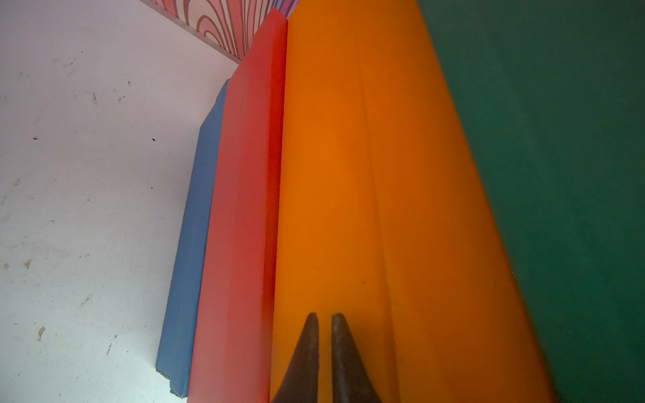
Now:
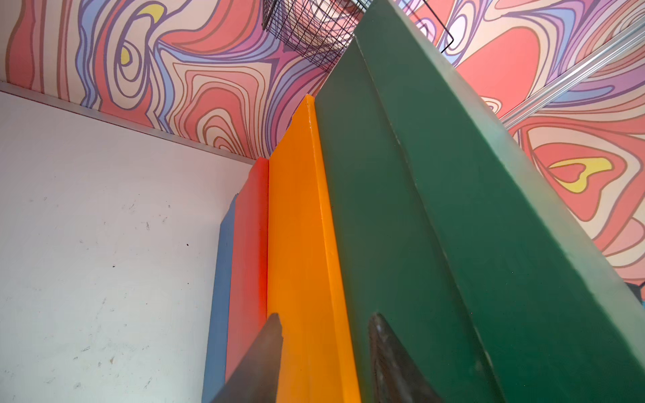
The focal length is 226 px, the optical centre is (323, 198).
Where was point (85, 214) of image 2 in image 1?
out of view
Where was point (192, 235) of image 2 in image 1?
[161, 130]
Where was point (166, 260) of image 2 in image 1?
[121, 151]
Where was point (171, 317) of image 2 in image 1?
[124, 224]
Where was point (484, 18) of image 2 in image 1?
out of view
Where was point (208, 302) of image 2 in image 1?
[178, 216]
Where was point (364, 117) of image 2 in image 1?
out of view
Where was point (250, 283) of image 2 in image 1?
[250, 174]
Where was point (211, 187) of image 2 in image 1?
[191, 78]
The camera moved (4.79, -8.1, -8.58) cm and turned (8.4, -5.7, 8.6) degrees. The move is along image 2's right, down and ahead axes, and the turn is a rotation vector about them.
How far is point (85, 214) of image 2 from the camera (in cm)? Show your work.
Match in image 1: out of view, so can't triangulate
Depth by eye ≈ 37.9 cm
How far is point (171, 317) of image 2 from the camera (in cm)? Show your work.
Match in image 1: (124, 224)
Lens distortion: small, but non-square pixels can throw off triangulation
Depth by eye ≈ 37.8 cm
